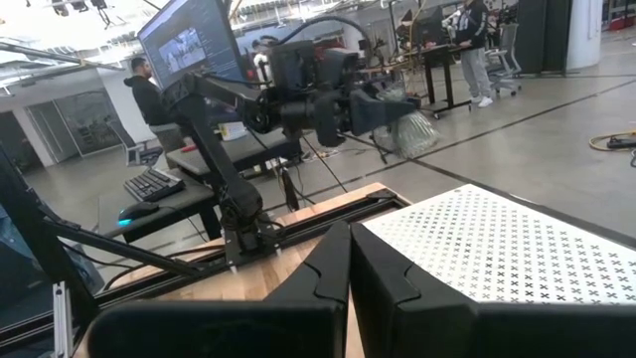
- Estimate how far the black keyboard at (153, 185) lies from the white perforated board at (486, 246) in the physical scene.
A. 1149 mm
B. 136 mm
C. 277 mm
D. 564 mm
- A.
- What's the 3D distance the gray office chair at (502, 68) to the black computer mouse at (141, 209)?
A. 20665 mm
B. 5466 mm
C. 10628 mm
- B.
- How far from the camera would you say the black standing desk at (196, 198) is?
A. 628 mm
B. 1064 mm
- B.
